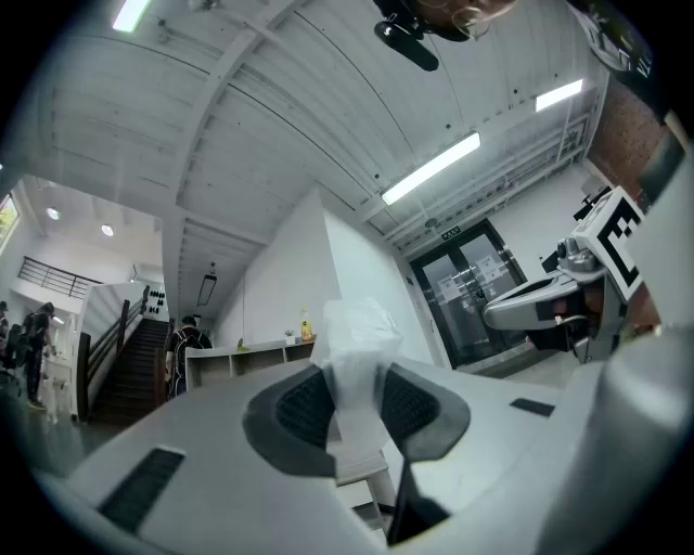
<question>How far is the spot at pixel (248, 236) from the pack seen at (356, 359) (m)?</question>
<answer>2.21</answer>
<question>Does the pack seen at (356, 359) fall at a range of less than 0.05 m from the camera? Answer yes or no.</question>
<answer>No.</answer>
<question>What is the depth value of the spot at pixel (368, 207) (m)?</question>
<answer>2.03</answer>
